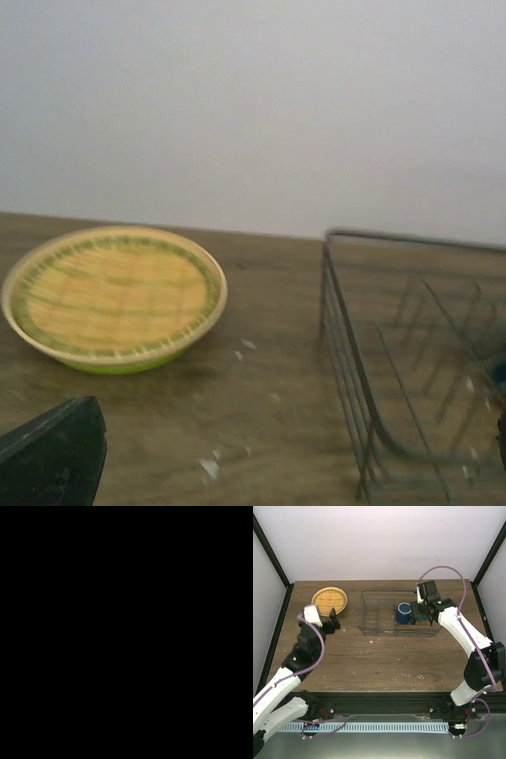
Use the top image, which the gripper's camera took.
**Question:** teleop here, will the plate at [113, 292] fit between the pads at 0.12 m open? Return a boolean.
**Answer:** False

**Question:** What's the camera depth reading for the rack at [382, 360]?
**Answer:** Approximately 0.450 m

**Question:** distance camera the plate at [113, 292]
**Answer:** Approximately 0.423 m

